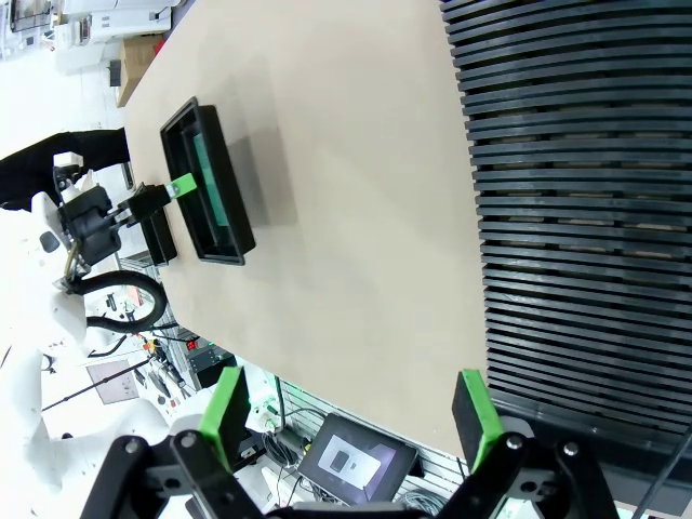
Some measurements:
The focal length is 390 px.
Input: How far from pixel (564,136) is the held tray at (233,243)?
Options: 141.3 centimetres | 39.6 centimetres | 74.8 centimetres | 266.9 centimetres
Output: 39.6 centimetres
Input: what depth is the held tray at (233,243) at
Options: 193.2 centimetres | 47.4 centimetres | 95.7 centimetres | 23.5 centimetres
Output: 47.4 centimetres
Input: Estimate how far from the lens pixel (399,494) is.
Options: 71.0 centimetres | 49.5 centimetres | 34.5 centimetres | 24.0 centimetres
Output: 71.0 centimetres
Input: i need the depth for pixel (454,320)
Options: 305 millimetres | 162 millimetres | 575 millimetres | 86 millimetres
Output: 305 millimetres
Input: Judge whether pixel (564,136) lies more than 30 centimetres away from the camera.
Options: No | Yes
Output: No
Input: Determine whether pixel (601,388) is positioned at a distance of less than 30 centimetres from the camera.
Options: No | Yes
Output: Yes
